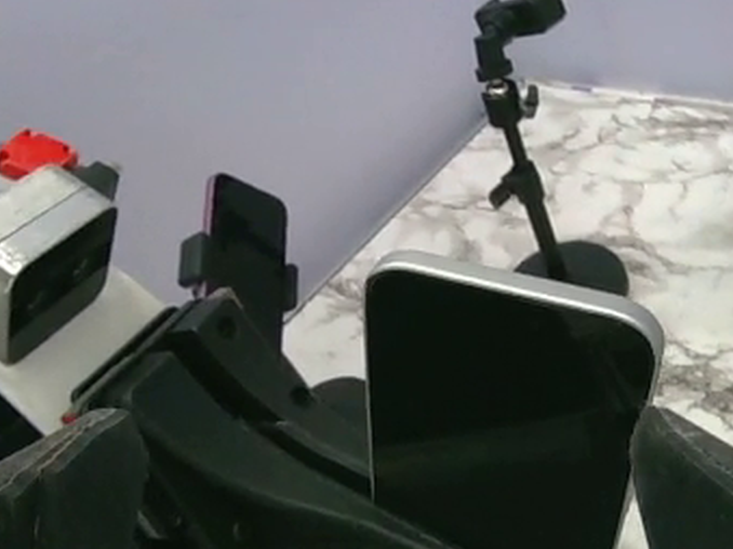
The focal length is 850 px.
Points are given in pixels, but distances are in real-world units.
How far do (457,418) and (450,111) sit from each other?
2.849 ft

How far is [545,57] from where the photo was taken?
3.311 ft

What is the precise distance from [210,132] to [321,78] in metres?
0.141

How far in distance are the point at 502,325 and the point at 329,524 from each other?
84 millimetres

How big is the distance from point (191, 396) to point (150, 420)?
0.015m

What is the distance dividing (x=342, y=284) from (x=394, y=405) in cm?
69.2

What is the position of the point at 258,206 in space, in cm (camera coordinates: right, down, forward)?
(-7.8, -4.9, 62.5)

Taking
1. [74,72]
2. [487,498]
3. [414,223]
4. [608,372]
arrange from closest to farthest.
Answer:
[608,372]
[487,498]
[74,72]
[414,223]

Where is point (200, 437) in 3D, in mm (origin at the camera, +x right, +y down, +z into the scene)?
(-46, 45, 234)

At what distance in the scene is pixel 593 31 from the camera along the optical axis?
36.38 inches

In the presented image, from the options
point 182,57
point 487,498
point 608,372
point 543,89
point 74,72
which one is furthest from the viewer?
point 543,89

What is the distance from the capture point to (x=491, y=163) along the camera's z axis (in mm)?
941

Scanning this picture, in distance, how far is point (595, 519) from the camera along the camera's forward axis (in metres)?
0.206

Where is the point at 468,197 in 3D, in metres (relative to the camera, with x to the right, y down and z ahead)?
(0.111, -0.082, 0.918)

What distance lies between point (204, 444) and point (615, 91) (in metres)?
0.815

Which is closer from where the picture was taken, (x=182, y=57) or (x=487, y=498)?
(x=487, y=498)

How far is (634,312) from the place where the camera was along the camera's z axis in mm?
179

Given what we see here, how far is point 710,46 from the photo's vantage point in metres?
0.822

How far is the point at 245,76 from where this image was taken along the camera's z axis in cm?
85.9

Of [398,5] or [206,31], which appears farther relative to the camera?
[398,5]

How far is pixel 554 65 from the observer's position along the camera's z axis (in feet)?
3.309

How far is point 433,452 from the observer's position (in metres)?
0.217

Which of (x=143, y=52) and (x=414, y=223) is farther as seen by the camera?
(x=414, y=223)
